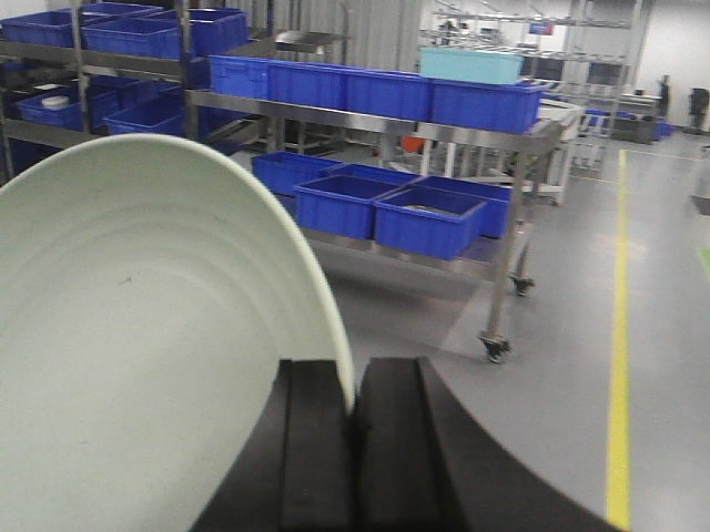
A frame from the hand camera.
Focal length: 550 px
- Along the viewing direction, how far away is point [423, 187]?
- Approximately 7.8 ft.
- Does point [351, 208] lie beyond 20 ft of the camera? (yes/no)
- No.
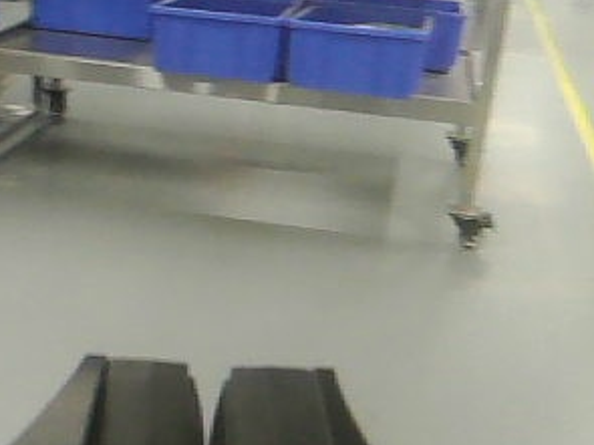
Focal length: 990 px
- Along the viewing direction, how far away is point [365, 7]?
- Approximately 9.1 ft.
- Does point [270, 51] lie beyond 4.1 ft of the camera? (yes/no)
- Yes.
